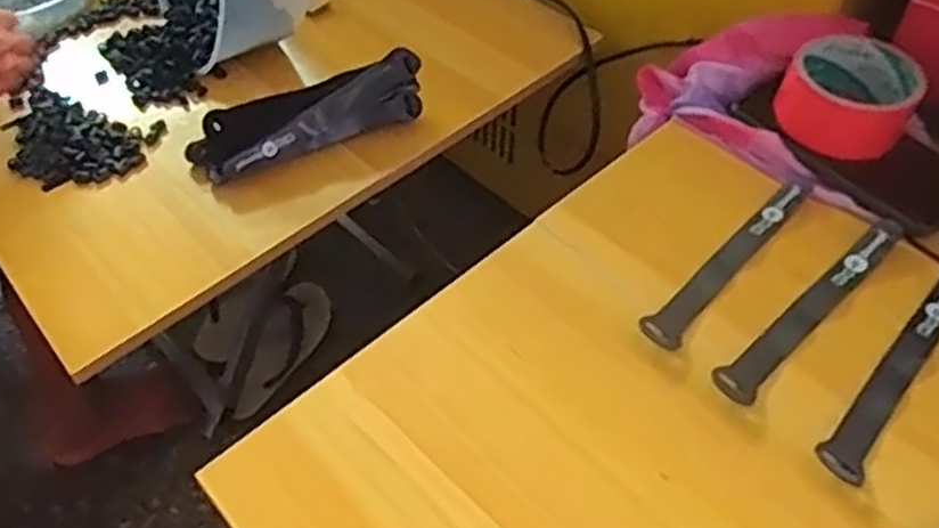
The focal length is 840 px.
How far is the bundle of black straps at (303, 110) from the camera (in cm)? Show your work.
Endpoints: (186, 158), (418, 80)
Physical size ≈ 21.7 cm
Size in pixels = √((418 − 186)² + (158 − 80)²) = 245 px
Depth = focal length × physical size ÷ size in pixels = 840 × 21.7 ÷ 245 = 74.4 cm
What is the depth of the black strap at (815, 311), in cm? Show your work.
Endpoints: (893, 226), (724, 396)
Physical size ≈ 15.4 cm
Size in pixels = √((893 − 724)² + (396 − 226)²) = 240 px
Depth = focal length × physical size ÷ size in pixels = 840 × 15.4 ÷ 240 = 53.9 cm
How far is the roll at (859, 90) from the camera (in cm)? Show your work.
Endpoints: (773, 96), (924, 95)
Physical size ≈ 11.1 cm
Size in pixels = √((924 − 773)² + (96 − 95)²) = 151 px
Depth = focal length × physical size ÷ size in pixels = 840 × 11.1 ÷ 151 = 61.7 cm
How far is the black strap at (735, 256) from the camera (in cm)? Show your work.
Endpoints: (651, 341), (806, 187)
Physical size ≈ 14.9 cm
Size in pixels = √((806 − 651)² + (341 − 187)²) = 218 px
Depth = focal length × physical size ÷ size in pixels = 840 × 14.9 ÷ 218 = 57.4 cm
